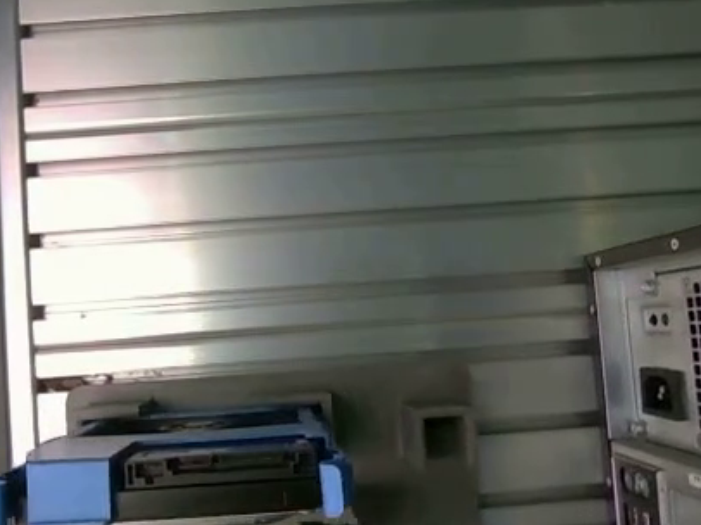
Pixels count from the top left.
Distance of the spot at pixel (415, 35) relative to the spot at pixel (316, 189)? Give it in metres. Roughly is fine.
Answer: 0.11
From this vantage point, how far off is the spot at pixel (389, 83)? Give it in metres. Roughly is fine.
Answer: 0.39
From the camera's point of view, which is nearer: the spot at pixel (577, 503) or the spot at pixel (233, 441)?
Answer: spot at pixel (233, 441)
distance camera the spot at pixel (316, 189)
Give it in metres. Roughly is fine.
Answer: 0.38
